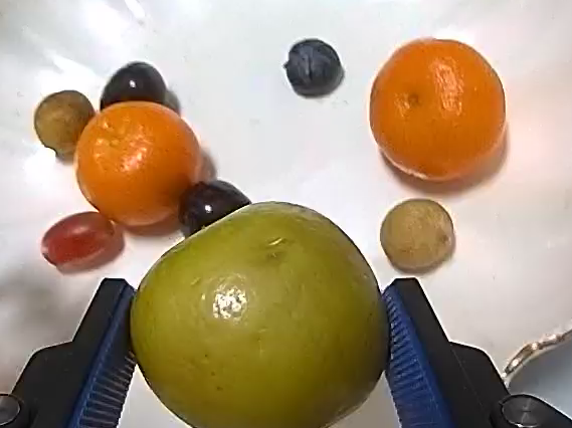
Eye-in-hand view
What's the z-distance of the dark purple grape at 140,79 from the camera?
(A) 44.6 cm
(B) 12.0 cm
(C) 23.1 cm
(C) 23.1 cm

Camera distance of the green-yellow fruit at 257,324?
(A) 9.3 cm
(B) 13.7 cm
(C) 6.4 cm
(A) 9.3 cm

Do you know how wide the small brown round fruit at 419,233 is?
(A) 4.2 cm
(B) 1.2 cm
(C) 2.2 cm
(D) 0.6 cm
(C) 2.2 cm

